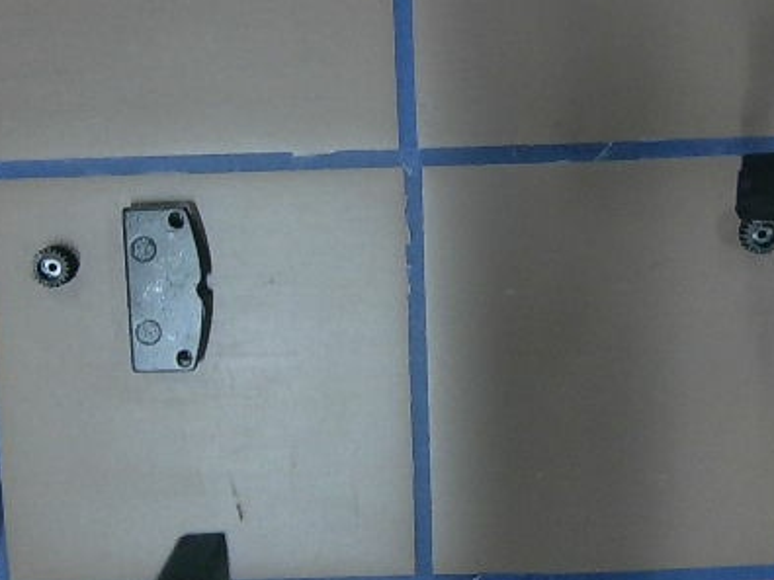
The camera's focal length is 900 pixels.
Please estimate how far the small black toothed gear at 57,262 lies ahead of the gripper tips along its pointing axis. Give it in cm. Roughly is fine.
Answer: 32
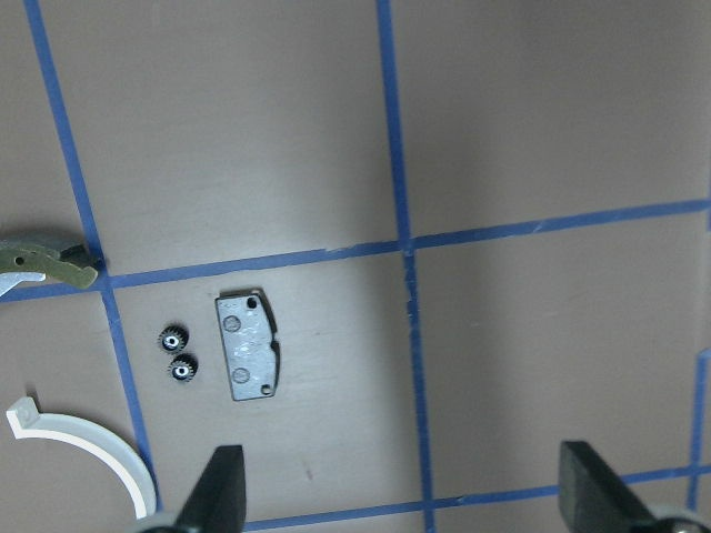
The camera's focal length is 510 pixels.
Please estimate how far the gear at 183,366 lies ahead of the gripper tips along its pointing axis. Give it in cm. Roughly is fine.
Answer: 31
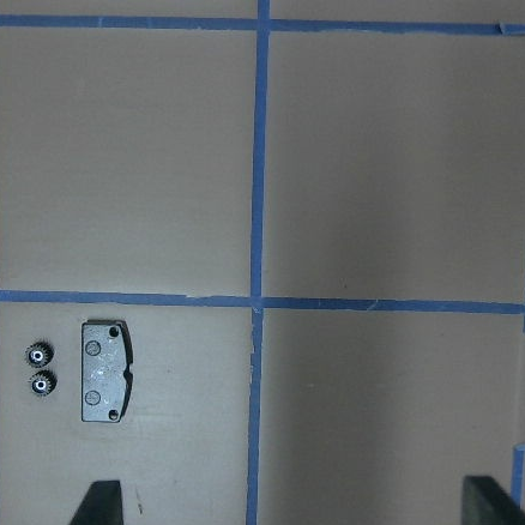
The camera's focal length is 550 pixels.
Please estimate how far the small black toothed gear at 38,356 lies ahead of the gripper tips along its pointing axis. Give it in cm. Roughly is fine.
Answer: 33
